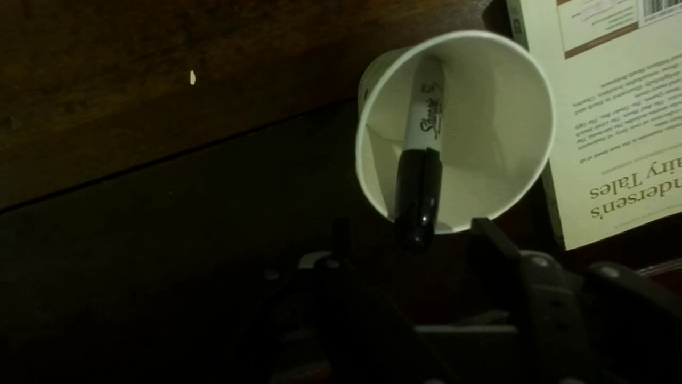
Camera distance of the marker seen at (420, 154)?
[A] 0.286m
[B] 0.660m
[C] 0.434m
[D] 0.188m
[D] 0.188m
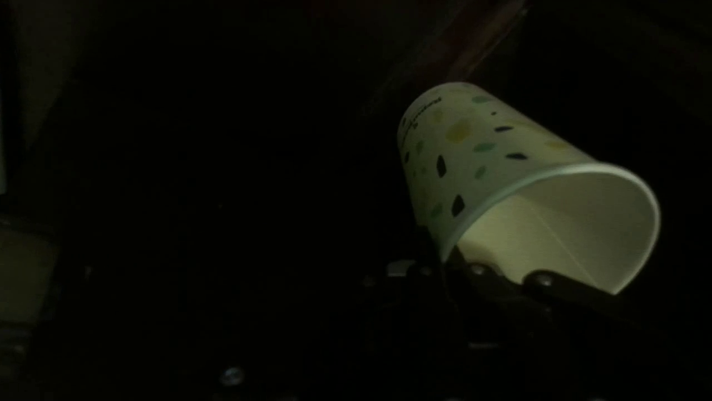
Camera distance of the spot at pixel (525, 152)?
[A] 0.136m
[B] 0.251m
[A] 0.136m
